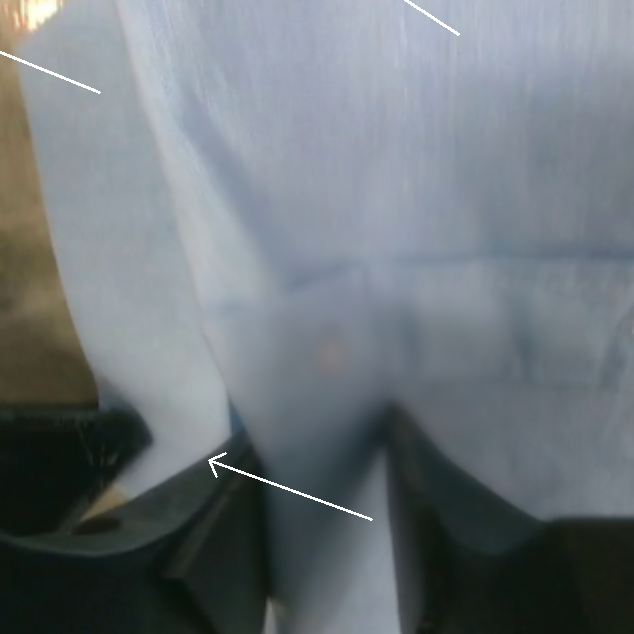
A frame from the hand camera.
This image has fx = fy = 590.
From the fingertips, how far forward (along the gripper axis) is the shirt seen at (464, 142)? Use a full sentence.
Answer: Counting only the direction the gripper points, the shirt seen at (464, 142) is ahead of the jaw tips by 0.042 meters.
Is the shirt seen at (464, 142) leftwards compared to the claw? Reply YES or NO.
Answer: NO
